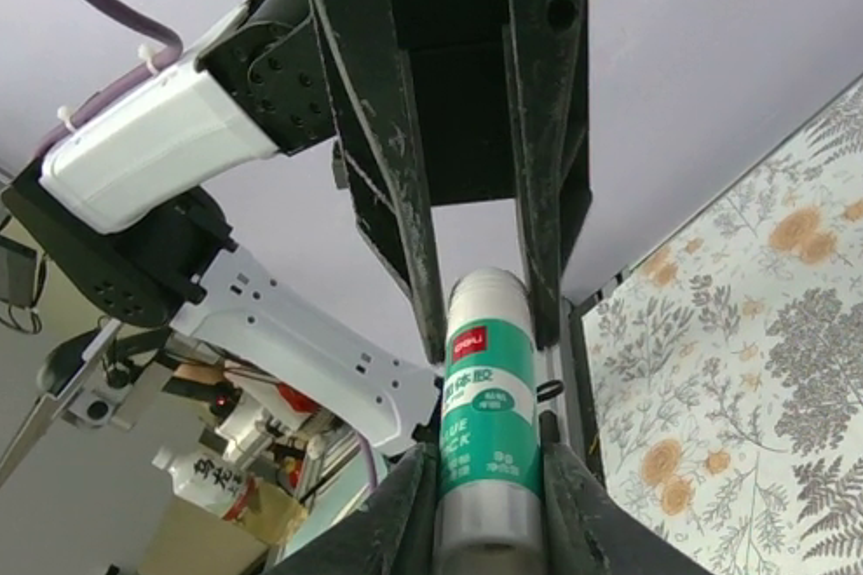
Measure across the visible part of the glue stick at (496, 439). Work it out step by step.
Actual span ≈ 1.8 cm
Opposite edges: (441, 439), (537, 439)
Apparent span = 537 − 441 = 96 px
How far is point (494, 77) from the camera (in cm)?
21.7
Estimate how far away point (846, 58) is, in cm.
73.7
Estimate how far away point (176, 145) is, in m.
0.383
